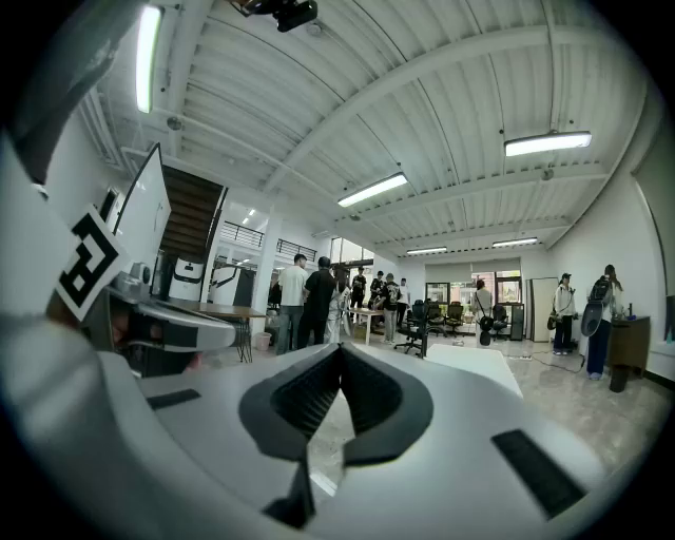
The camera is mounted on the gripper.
Q1. Along the camera's viewing axis, how much farther is pixel (365, 237) than pixel (404, 165)?
A) 5.8 feet
B) 3.4 feet
C) 16.7 feet
D) 9.9 feet
A1. D

Q2. what is distance of pixel (377, 335) to the camera
A) 3.5 feet
B) 14.3 feet
C) 7.1 feet
D) 1.7 feet
A2. B

Q3. Could you estimate how far pixel (393, 250) is from the camera?
A) 18.1 feet
B) 28.5 feet
C) 7.3 feet
D) 11.5 feet
A3. A

